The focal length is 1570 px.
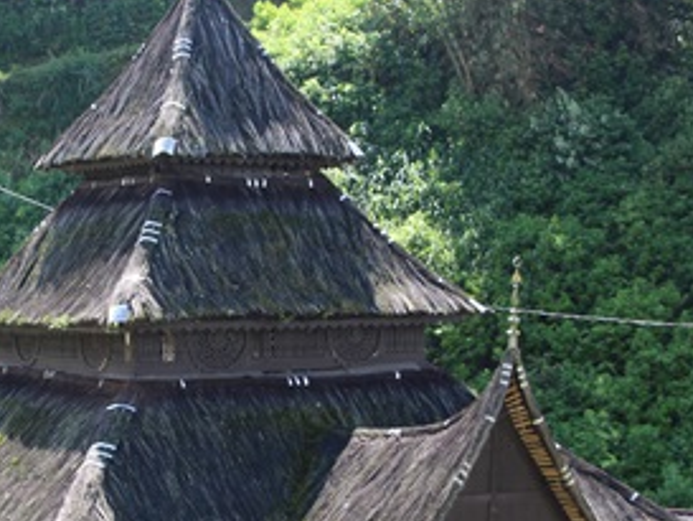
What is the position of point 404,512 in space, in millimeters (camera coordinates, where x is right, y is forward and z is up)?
(522, 14151, -2262)

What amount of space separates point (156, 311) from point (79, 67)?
25829 mm

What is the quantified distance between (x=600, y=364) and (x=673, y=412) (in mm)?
1735

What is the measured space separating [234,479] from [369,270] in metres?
3.09

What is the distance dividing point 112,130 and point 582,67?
17561 millimetres

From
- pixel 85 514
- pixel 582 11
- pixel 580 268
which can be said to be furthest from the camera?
pixel 582 11

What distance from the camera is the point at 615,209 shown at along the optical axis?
1167 inches

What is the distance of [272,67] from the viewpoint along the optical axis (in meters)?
18.4

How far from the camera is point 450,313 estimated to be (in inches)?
687

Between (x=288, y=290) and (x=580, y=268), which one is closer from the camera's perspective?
(x=288, y=290)

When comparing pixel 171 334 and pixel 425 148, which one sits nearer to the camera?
pixel 171 334

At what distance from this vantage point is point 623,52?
3341cm

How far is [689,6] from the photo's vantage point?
34280 mm

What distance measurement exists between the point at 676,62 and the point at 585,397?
9.55 metres

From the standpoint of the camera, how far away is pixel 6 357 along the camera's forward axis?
1841 cm

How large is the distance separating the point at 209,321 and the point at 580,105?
18.0 m

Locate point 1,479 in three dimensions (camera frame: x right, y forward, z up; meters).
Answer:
(-3.55, 15.87, -2.24)

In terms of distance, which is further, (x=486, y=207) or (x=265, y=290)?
(x=486, y=207)

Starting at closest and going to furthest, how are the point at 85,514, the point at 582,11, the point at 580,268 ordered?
the point at 85,514, the point at 580,268, the point at 582,11

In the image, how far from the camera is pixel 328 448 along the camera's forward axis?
52.4 ft

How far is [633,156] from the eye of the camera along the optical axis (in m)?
31.0

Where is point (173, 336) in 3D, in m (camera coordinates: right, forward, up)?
(-1.76, 15.93, -0.78)

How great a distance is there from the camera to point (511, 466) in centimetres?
1456
